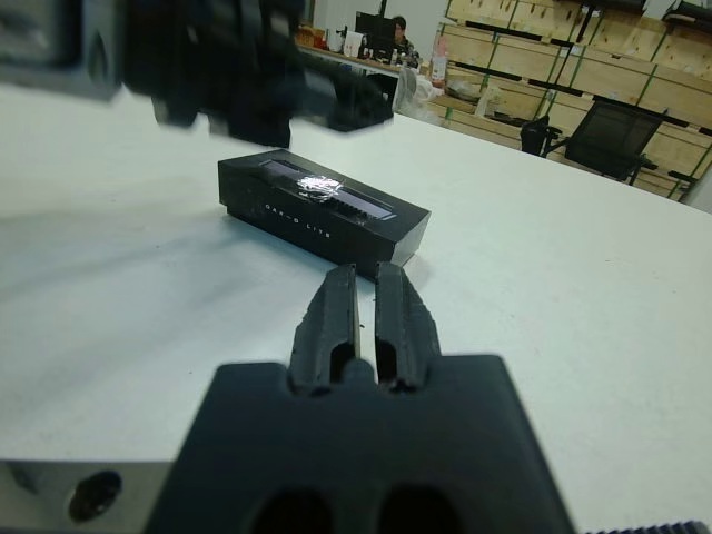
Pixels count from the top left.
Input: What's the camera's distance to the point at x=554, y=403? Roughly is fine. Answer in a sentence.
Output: The point at x=554, y=403 has a depth from the camera of 130 millimetres.
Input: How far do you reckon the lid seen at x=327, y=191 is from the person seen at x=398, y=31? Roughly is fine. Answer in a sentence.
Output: The vector from the lid seen at x=327, y=191 to the person seen at x=398, y=31 has a length of 3926 millimetres.
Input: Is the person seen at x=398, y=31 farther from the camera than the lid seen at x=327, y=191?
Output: yep
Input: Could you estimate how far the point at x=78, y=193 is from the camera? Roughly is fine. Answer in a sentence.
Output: In this image, the depth of the point at x=78, y=193 is roughly 181 millimetres.
